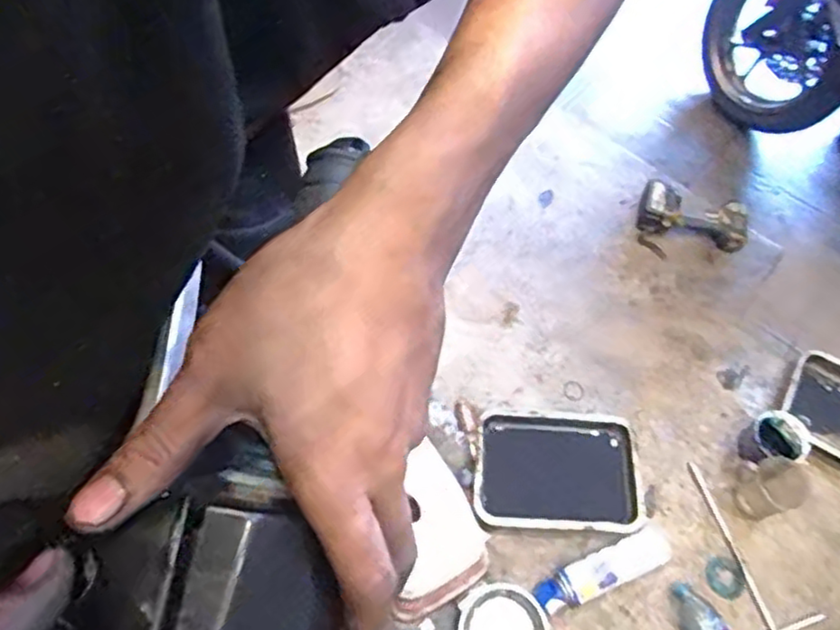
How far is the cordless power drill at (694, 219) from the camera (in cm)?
151.3
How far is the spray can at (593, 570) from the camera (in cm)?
115.9
